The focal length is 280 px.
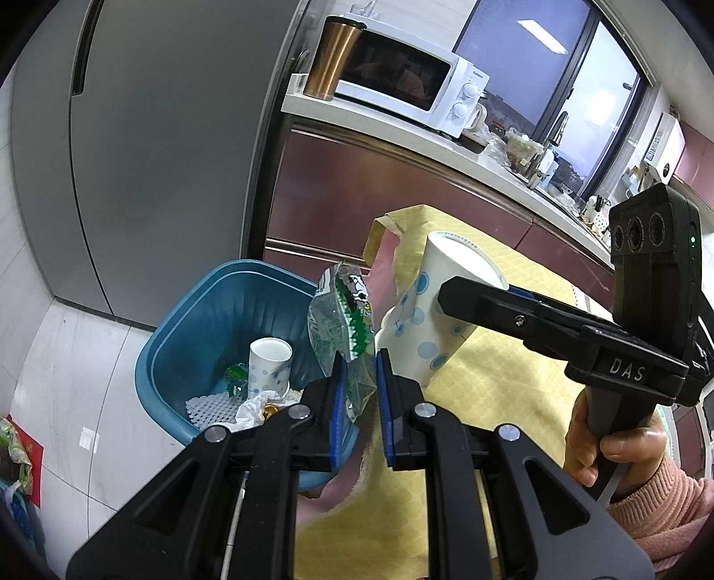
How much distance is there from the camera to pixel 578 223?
3.446 ft

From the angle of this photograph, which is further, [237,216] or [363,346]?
[237,216]

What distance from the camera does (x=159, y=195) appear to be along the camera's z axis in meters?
0.449

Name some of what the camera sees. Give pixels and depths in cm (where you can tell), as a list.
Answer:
- white microwave (402, 85): 59.5 cm
- grey fridge (156, 156): 38.8 cm
- copper tumbler (330, 60): 42.2 cm
- counter (402, 134): 52.2 cm
- blue waste bin (197, 312): 23.4 cm
- pink sleeve (661, 491)

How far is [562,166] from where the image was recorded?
1.310 m

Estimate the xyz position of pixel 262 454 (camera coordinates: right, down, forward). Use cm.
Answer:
(-2.5, 4.2, 5.8)

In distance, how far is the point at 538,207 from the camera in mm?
675

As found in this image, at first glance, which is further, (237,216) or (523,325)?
(237,216)

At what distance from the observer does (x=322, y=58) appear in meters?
0.416

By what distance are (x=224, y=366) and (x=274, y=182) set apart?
435 mm

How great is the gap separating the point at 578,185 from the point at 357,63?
5.887ft

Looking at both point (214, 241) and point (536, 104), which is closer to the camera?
point (214, 241)

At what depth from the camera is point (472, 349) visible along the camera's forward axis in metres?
0.233

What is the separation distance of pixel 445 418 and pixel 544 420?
21.7cm

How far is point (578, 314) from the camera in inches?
3.67

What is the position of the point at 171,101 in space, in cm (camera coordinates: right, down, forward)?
(-34.4, -34.1, 31.8)

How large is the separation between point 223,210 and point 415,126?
53.8 cm

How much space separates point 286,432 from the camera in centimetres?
6.8
